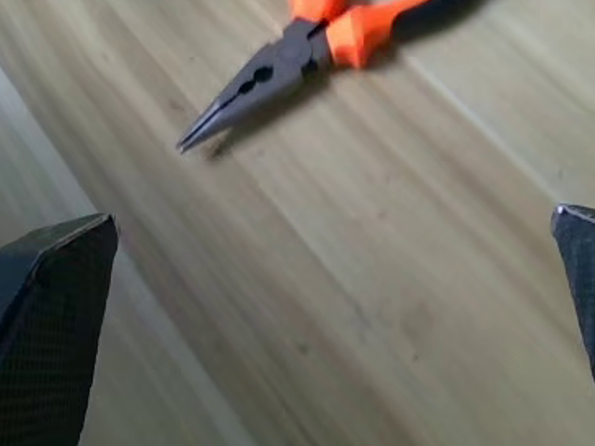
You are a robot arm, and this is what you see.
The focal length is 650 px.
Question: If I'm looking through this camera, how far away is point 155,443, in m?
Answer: 0.233 meters

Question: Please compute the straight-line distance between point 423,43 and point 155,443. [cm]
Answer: 18.7 centimeters

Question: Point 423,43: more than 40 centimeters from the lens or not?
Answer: No

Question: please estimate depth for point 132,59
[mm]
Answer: 281 millimeters

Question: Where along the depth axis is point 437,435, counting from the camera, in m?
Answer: 0.222 meters

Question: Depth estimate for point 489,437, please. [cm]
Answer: 21.9 centimeters

